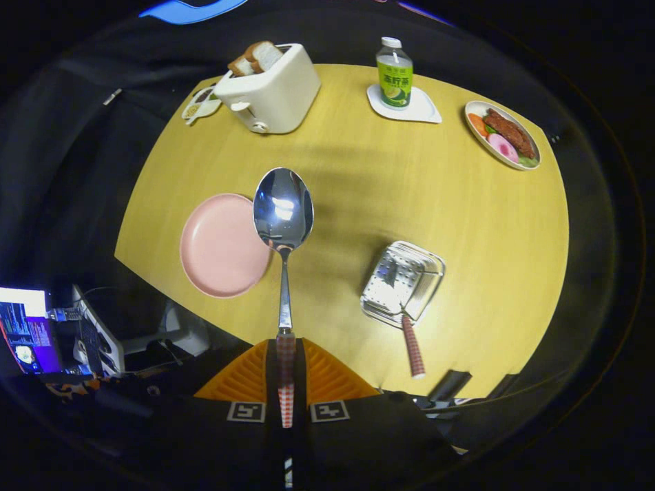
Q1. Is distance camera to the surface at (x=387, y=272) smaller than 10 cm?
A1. no

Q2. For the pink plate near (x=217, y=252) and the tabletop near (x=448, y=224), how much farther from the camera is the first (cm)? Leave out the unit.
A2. 6.8

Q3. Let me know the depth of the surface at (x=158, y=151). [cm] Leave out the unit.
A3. 49.4

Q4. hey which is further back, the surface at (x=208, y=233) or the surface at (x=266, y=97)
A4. surface at (x=208, y=233)

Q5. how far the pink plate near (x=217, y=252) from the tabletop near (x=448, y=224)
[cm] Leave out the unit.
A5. 41.3

